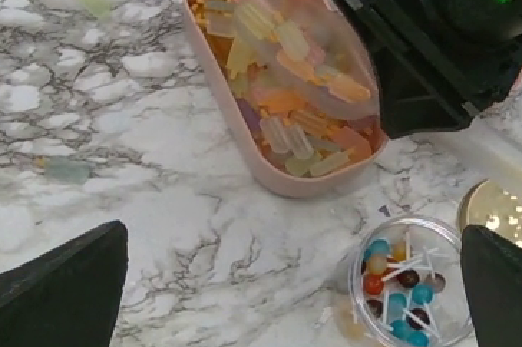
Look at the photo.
Operator: Which direction and how far sideways to align the fingertips with the small jar at (407,288) (inches)?
Robot: 2.7 inches right.
Operator: how far ahead of the gripper tips is the small jar at (407,288) along its axis
[inches]
Robot: About 4.0 inches.
